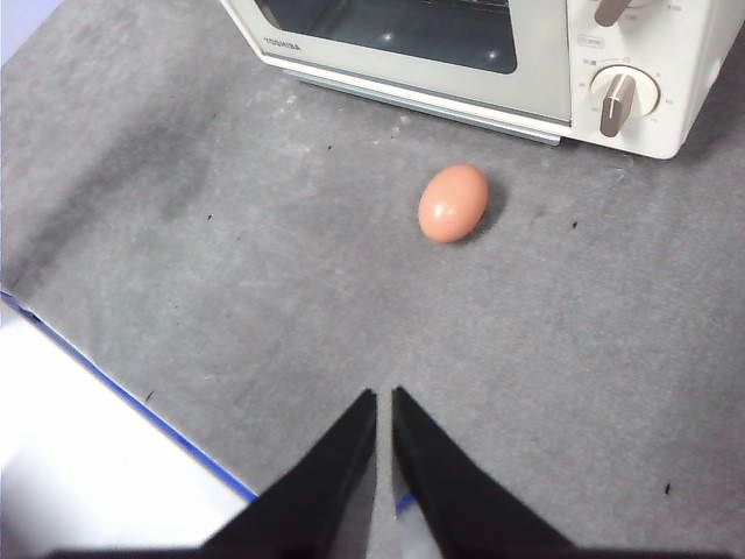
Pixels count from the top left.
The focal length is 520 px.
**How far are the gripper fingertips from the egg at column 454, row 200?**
~9.6 inches.

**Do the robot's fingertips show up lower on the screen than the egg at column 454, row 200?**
Yes.

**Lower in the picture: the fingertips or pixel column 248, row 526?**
Pixel column 248, row 526.

